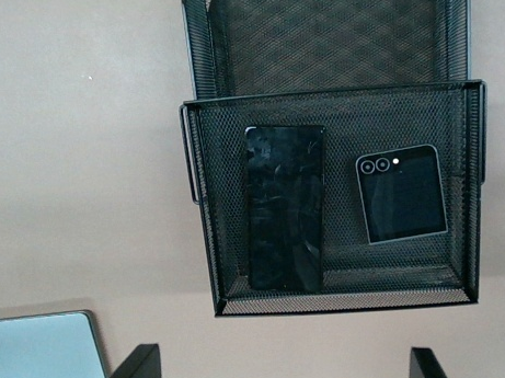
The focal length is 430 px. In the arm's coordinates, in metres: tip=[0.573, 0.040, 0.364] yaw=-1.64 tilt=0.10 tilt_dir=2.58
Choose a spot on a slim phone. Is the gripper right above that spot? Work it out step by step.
Slim phone: pixel (285, 207)
Going straight down, the gripper lands at: (313, 219)
Error right in the picture ≈ -0.026 m
Error up in the picture ≈ 0.011 m
Picture right, in the arm's axes = (cos(yaw), sin(yaw)) = (cos(-1.64), sin(-1.64)) = (-0.069, -0.998)
Picture up, in the arm's axes = (-sin(yaw), cos(yaw)) = (0.998, -0.069)
Move = error right × picture right + error up × picture up = -0.026 × (-0.069, -0.998) + 0.011 × (0.998, -0.069) = (0.013, 0.025) m
New position = tip + move = (0.573, 0.040) + (0.013, 0.025) = (0.586, 0.065) m
Length of the move = √(0.013² + 0.025²) = 0.028 m
Lined up (within 0.02 m)? 0.028 ≥ 0.02, so no
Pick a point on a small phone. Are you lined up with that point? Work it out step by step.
Small phone: pixel (402, 194)
Going straight down, the gripper lands at: (313, 219)
Error right in the picture ≈ 0.079 m
Error up in the picture ≈ 0.023 m
Picture right, in the arm's axes = (cos(yaw), sin(yaw)) = (cos(-1.64), sin(-1.64)) = (-0.069, -0.998)
Picture up, in the arm's axes = (-sin(yaw), cos(yaw)) = (0.998, -0.069)
Move = error right × picture right + error up × picture up = 0.079 × (-0.069, -0.998) + 0.023 × (0.998, -0.069) = (0.018, -0.080) m
New position = tip + move = (0.573, 0.040) + (0.018, -0.080) = (0.591, -0.040) m
Length of the move = √(0.018² + (-0.080)²) = 0.082 m
Lined up (within 0.02 m)? 0.082 ≥ 0.02, so no
